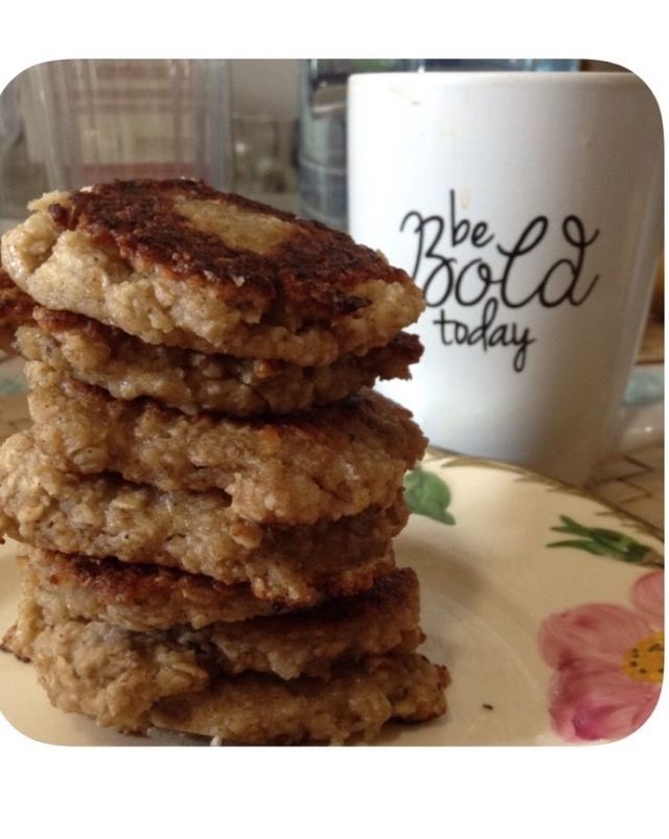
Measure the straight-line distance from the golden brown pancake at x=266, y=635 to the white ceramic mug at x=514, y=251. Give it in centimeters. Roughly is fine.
Close to 14 cm.
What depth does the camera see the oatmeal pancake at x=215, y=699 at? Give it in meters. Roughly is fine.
Approximately 0.25 m.
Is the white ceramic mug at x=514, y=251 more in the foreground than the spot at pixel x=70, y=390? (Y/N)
N
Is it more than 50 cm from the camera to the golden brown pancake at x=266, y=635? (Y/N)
N
